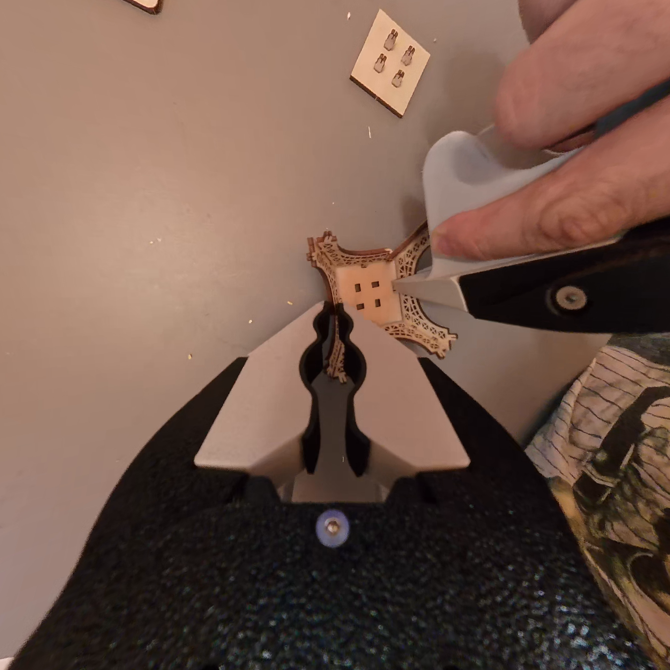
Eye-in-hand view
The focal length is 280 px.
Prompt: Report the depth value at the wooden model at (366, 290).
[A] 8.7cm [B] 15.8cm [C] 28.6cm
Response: B

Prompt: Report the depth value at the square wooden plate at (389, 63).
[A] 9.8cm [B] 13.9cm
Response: B

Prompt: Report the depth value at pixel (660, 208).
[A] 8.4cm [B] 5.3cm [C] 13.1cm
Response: B

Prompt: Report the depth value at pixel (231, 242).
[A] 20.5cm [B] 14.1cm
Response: B

